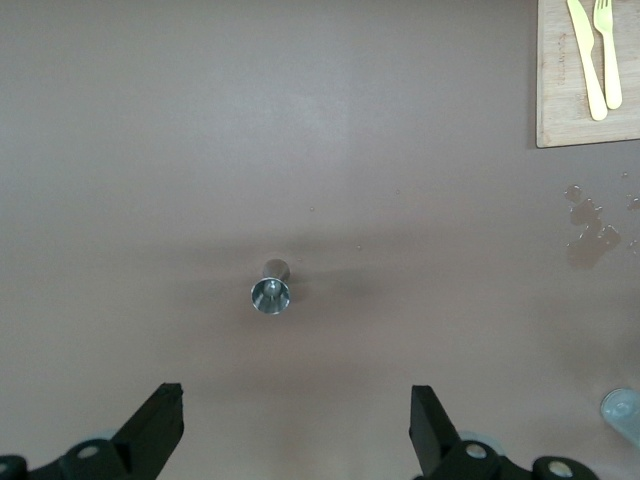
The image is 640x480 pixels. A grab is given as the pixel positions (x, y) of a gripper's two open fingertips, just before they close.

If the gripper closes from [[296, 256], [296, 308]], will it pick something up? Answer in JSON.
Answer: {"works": false, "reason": "slips"}

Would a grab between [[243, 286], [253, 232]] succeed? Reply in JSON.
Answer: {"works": false, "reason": "misses"}

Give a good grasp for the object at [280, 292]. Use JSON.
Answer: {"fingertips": [[247, 285], [295, 295]]}

